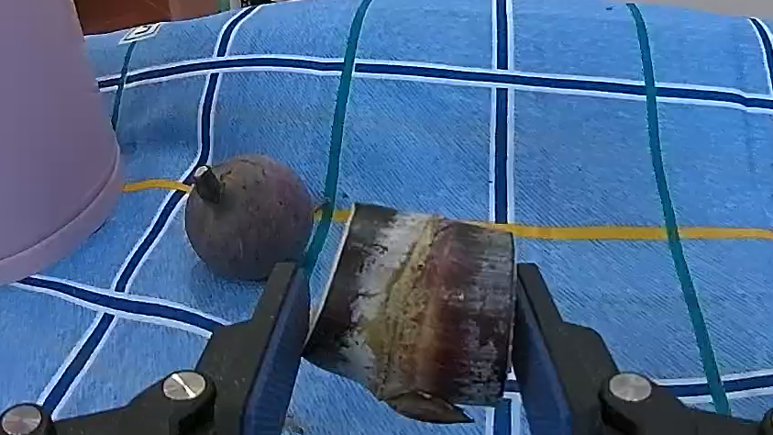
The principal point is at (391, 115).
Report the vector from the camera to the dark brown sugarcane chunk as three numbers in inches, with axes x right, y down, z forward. (0.2, 1.1, 3.7)
